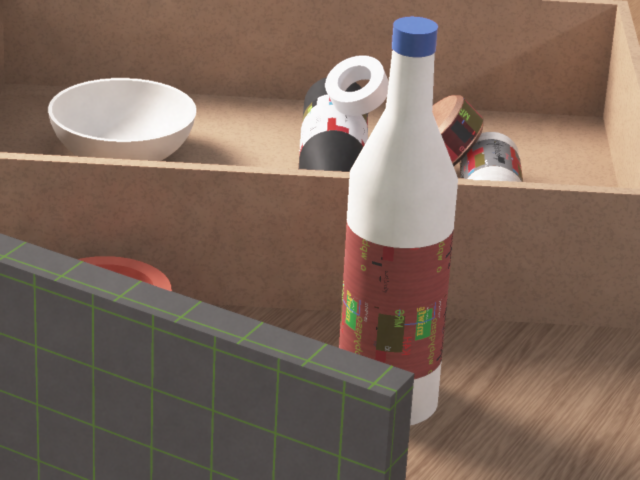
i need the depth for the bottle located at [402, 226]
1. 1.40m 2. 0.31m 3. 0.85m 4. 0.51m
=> 1.
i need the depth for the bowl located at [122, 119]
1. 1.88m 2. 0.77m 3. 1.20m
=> 1.
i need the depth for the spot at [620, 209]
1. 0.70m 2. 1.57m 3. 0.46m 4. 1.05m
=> 2.
